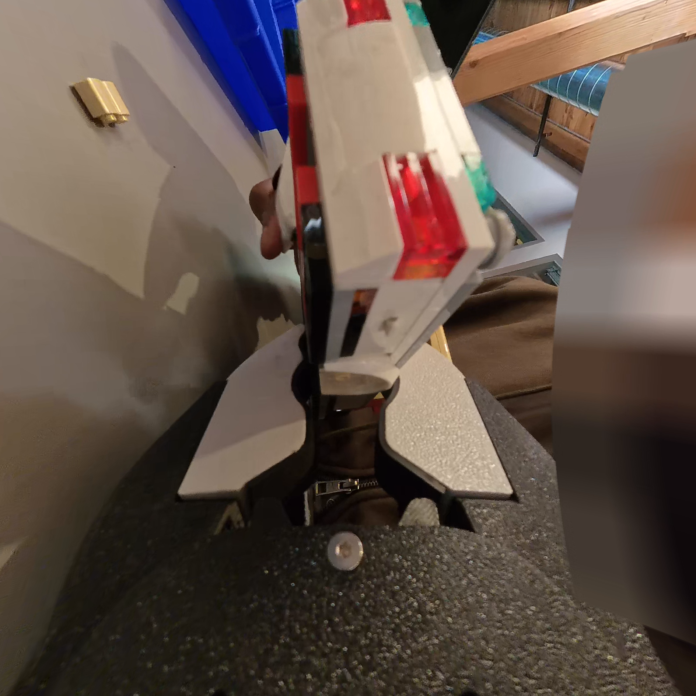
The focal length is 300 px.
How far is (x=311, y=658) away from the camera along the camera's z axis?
0.128 ft

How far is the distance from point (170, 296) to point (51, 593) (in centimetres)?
9.9

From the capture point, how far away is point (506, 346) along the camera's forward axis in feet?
0.962

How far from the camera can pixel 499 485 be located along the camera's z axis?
64mm

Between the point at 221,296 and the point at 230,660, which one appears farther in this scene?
the point at 221,296

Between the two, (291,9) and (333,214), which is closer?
(333,214)

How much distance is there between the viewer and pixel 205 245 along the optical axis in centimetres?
16.7

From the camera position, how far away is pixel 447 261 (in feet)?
0.128

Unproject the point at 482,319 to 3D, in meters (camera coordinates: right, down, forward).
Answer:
(0.149, -0.032, 0.329)

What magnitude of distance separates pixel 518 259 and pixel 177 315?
9.464ft

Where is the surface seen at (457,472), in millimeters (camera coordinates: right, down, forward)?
(25, 28, 66)

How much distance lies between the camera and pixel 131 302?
0.105 meters

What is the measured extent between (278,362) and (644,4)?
7.428ft

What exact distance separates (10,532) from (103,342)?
5.0cm

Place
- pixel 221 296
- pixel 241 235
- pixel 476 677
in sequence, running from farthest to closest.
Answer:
pixel 241 235 → pixel 221 296 → pixel 476 677

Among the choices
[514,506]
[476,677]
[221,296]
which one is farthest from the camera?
[221,296]

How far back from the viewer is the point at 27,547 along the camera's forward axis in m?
0.062

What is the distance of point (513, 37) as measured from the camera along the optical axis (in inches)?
52.80

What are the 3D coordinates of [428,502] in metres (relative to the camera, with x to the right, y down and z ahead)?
(0.016, 0.031, 0.060)

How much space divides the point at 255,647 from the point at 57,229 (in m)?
0.113

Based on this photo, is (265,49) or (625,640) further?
(265,49)

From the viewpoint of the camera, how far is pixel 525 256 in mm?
2478

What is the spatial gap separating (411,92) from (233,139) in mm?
279
